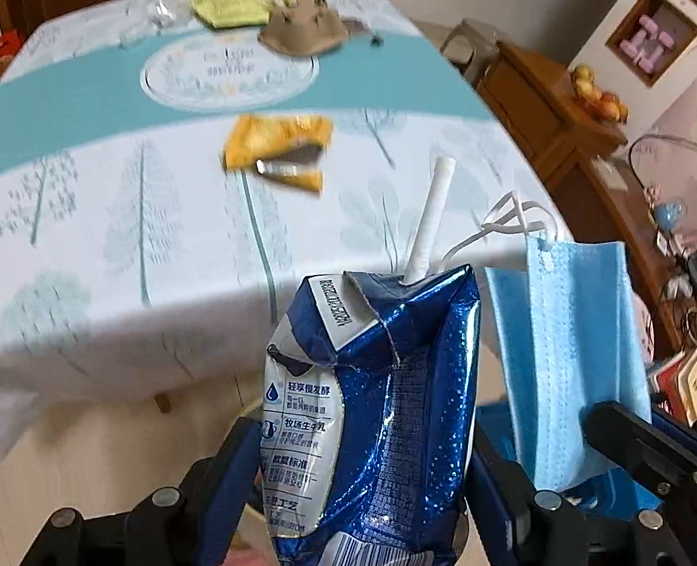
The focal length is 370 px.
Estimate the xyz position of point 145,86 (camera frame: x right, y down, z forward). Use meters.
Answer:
(-0.213, -0.217, 0.317)

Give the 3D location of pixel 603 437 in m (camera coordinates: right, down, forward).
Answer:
(0.083, 0.047, 0.093)

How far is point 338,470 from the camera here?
0.09m

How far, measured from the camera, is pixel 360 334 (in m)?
0.09

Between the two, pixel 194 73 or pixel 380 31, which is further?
pixel 380 31

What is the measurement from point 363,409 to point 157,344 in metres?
0.21

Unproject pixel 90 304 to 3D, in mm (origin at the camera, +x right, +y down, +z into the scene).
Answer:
(-172, 9, 207)

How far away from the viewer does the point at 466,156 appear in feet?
1.18

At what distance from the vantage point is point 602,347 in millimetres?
100

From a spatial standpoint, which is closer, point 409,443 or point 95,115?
point 409,443

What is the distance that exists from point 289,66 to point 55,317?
34.4 cm

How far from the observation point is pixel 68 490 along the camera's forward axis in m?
0.59

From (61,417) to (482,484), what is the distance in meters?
0.98

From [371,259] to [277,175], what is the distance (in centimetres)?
10.1

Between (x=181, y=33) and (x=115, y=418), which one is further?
(x=115, y=418)

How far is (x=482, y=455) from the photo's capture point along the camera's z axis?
3.33 inches

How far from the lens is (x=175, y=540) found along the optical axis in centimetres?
5.7

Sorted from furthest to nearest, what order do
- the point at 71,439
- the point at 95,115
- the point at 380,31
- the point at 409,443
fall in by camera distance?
the point at 71,439 → the point at 380,31 → the point at 95,115 → the point at 409,443

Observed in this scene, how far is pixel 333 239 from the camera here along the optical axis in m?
0.27

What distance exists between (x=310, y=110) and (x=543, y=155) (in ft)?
3.60

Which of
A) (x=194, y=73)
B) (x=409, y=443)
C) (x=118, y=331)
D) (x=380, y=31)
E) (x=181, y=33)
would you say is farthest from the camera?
(x=380, y=31)

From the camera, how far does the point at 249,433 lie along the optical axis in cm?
9.5

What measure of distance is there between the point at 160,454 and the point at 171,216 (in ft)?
2.27
